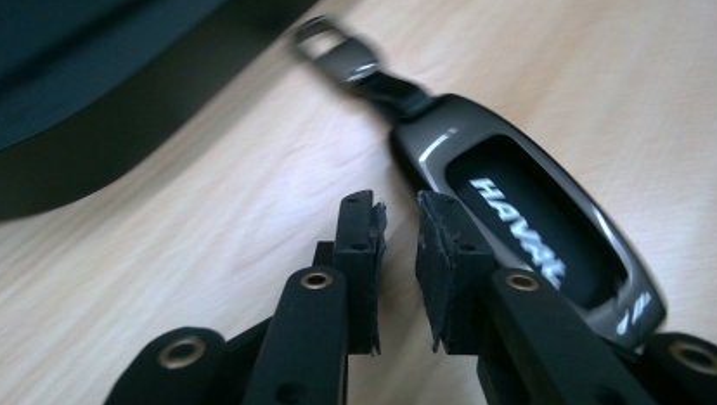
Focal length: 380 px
- The point at (103, 59) is how far from the point at (653, 156) in meters? Number only.
= 0.208
- The point at (103, 59) or the point at (333, 282), which one's closer?
= point at (333, 282)
- At what distance from the camera does the point at (515, 175) appear in meters? Number only.
= 0.097
- Which lies at the greater depth: the point at (620, 40) or the point at (653, 156)?
= point at (620, 40)
- please estimate depth for the point at (73, 269)
Give it in meters. Number only.
= 0.115
- What distance is there between the point at (73, 269) and the point at (51, 296) in meters? Number only.
= 0.009
